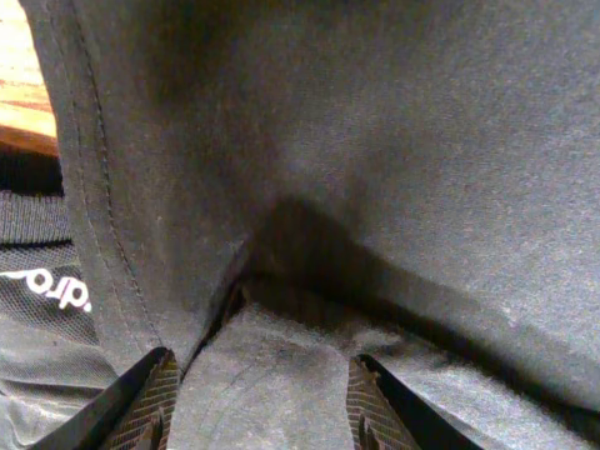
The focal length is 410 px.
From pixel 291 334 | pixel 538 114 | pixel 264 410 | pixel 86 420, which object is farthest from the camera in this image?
pixel 264 410

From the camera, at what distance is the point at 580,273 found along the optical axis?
10.5cm

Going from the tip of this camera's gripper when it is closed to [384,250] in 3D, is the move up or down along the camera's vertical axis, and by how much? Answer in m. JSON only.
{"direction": "up", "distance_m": 0.027}

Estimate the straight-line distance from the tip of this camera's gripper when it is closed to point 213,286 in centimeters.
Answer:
2.9

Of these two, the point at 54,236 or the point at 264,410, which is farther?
the point at 264,410

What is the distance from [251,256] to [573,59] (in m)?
0.080

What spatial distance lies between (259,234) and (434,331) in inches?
2.34

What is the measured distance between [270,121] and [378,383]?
5.7 cm

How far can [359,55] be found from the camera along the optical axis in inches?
3.07

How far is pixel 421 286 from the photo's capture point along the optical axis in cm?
11.3

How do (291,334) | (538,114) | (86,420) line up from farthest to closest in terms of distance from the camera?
(291,334)
(538,114)
(86,420)

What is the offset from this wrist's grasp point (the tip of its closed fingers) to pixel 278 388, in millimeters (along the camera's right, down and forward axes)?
(2, 16, 30)

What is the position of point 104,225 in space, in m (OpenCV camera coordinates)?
(-0.049, 0.000, 0.099)

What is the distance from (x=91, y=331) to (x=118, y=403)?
6.2cm

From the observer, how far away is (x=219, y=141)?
0.303 ft

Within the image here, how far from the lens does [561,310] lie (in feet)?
0.375

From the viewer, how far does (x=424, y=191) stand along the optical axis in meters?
0.095

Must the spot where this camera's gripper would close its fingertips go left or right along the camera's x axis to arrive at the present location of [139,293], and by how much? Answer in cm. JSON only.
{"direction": "left", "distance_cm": 3.5}

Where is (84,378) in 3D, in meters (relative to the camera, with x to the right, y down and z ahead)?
(-0.094, 0.067, 0.169)

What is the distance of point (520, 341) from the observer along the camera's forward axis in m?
0.122

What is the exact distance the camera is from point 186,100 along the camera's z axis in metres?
0.086

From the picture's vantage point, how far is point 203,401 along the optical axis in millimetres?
132

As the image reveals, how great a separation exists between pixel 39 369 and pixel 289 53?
0.169 metres

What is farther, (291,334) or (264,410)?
(264,410)

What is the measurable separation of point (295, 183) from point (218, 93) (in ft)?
0.089

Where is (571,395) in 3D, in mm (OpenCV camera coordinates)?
(86, 54, 135)

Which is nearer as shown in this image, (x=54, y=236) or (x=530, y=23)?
(x=530, y=23)
